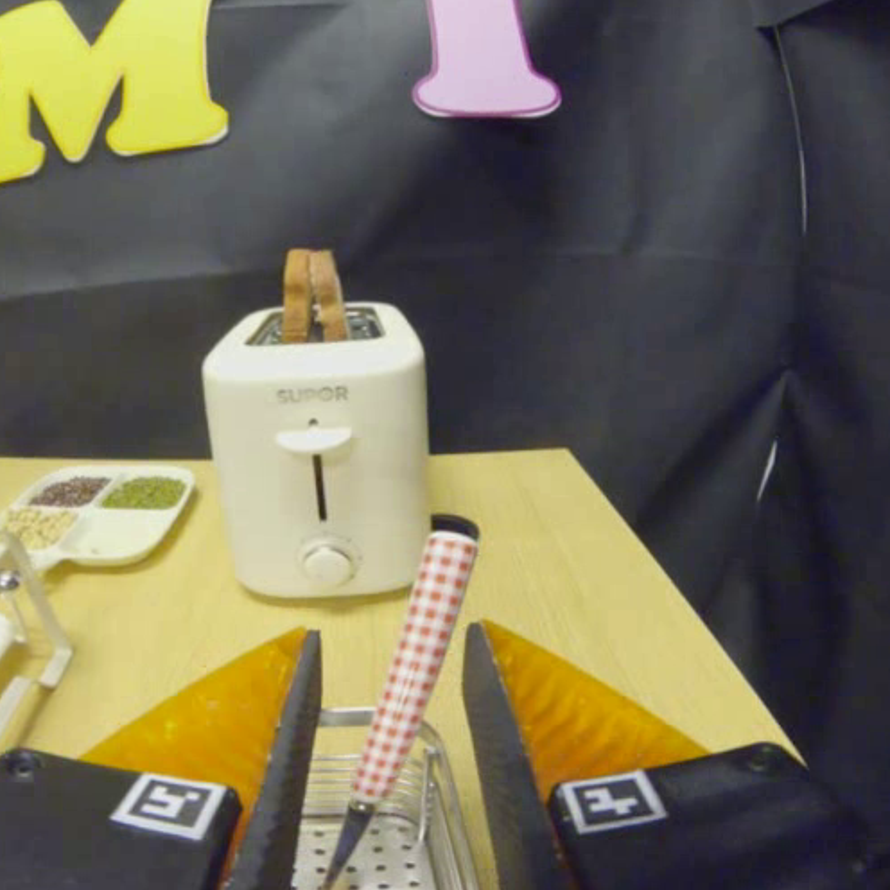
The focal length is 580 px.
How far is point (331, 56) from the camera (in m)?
0.524
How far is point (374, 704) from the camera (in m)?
0.252
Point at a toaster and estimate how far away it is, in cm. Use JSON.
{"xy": [318, 401], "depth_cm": 28.5}
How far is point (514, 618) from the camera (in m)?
0.317
